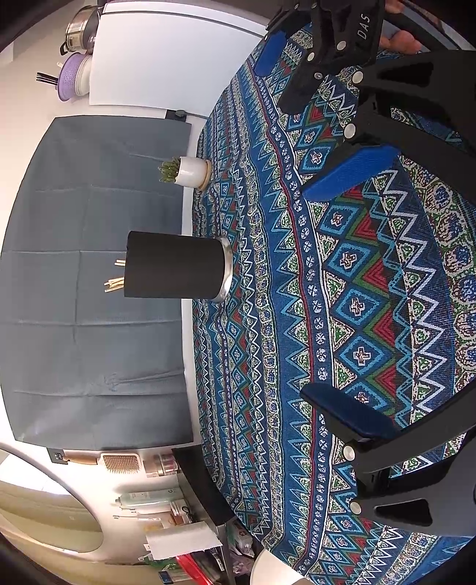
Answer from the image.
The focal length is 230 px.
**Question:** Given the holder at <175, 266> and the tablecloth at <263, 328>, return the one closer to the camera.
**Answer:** the tablecloth

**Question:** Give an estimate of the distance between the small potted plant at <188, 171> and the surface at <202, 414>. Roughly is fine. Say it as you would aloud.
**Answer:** five hundred seventy millimetres

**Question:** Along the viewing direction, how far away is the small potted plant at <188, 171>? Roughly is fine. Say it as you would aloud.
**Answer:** four hundred fifty-six millimetres

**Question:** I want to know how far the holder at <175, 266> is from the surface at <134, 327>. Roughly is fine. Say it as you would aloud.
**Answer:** three hundred thirty-six millimetres

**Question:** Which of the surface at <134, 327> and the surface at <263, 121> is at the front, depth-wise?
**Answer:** the surface at <263, 121>

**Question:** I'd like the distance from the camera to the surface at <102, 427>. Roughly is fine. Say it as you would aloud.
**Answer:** four hundred sixty-five millimetres

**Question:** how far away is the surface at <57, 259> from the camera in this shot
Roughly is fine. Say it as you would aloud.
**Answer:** four hundred seventy-eight millimetres

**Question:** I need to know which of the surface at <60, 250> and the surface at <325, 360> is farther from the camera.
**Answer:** the surface at <60, 250>

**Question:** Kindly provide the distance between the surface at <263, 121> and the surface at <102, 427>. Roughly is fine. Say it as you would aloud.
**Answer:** seven hundred ninety-four millimetres

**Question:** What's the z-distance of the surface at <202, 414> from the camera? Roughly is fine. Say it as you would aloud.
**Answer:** four hundred seventy-nine millimetres

